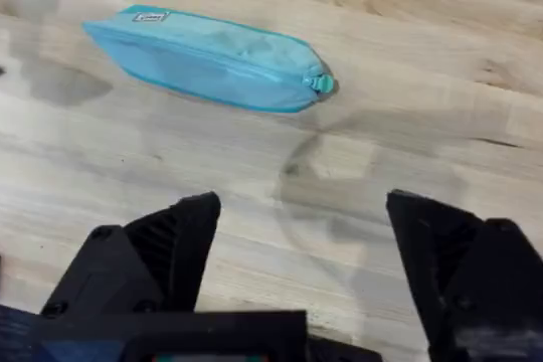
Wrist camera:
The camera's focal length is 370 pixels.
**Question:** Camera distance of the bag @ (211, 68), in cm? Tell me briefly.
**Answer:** The distance from the camera to the bag @ (211, 68) is 34.3 cm.

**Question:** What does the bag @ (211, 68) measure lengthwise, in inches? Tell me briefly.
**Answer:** From one end to the other, the bag @ (211, 68) is roughly 9.7 in.

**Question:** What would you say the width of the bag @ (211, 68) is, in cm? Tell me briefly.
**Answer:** A grasp on the bag @ (211, 68) requires a jaw opening of about 7.9 cm.

